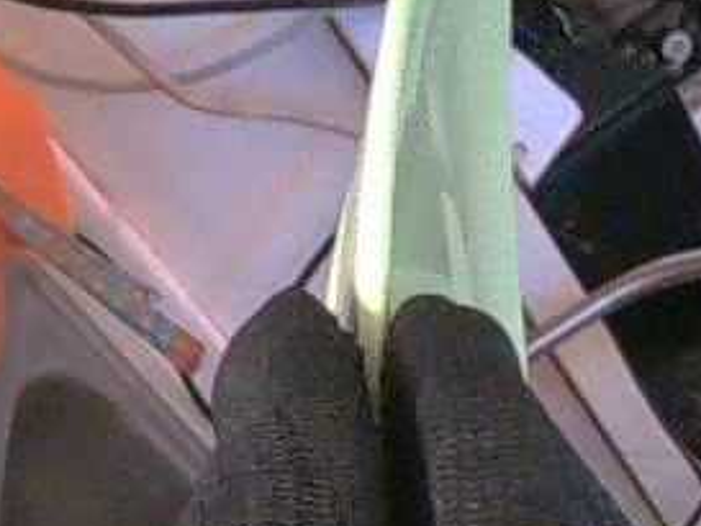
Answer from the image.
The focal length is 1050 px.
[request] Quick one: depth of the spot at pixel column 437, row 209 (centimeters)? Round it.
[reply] 19 centimeters.
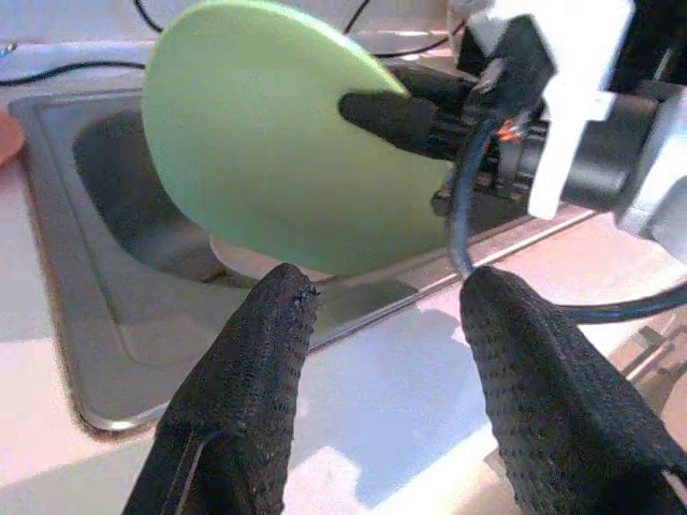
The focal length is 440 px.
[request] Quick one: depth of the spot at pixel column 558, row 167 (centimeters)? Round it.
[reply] 17 centimeters.
